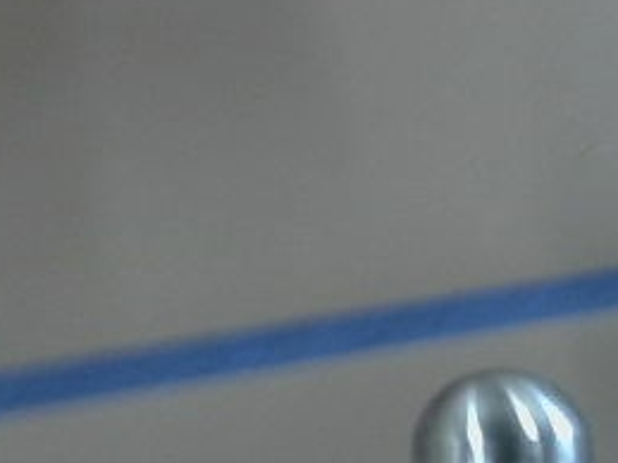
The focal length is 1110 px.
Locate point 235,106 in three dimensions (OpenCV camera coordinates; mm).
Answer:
(-17, -29, 256)

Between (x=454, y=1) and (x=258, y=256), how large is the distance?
76 millimetres

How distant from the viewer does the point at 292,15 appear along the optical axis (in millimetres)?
260

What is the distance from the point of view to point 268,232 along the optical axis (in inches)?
9.80

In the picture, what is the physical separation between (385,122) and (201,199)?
0.147ft

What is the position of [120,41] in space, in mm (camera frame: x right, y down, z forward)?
(-43, -44, 260)

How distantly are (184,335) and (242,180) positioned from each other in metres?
0.037

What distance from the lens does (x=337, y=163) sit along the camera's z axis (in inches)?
9.92

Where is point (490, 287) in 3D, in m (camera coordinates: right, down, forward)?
(0.040, 0.013, 0.244)

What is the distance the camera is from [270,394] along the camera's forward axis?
241 millimetres

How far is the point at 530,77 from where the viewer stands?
0.836 feet

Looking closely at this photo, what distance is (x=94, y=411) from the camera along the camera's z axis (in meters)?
0.242

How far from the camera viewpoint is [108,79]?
0.258 m

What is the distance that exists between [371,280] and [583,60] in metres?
0.072

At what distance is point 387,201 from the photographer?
0.820 ft

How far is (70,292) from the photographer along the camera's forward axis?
24.7 cm

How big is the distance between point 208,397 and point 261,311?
2.1 cm
